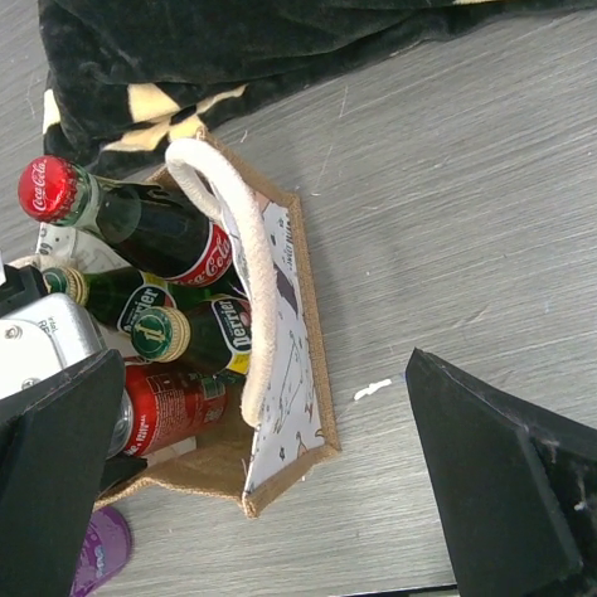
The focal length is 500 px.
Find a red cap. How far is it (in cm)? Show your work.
Pixel: (48, 180)
Endpoints: (47, 156), (47, 222)
Apparent size = 222 − 156 = 66 px
Actual size ≈ 2.7 cm
Distance from the camera = focal length × actual size / apparent size = 500 × 2.7 / 66 = 20.5 cm
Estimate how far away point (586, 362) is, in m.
0.340
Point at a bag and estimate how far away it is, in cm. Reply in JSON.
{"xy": [261, 449], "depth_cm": 26.1}
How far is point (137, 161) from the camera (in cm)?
46.7
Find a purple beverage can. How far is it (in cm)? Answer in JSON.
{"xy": [107, 543], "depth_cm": 42.4}
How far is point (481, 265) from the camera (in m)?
0.369
